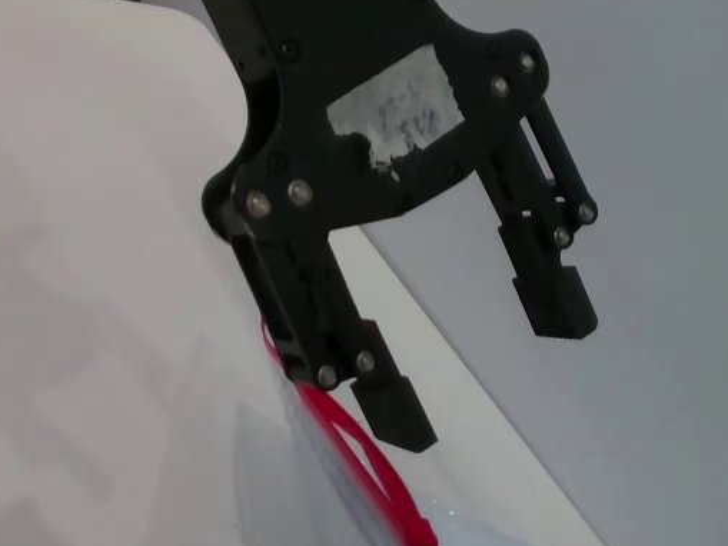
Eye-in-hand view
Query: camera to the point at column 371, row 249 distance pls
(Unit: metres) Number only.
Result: 0.633
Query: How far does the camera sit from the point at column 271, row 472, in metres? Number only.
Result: 0.402
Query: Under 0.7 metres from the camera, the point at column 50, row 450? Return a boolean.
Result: True
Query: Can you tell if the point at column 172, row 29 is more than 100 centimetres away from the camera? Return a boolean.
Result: False
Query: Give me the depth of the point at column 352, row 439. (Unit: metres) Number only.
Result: 0.445
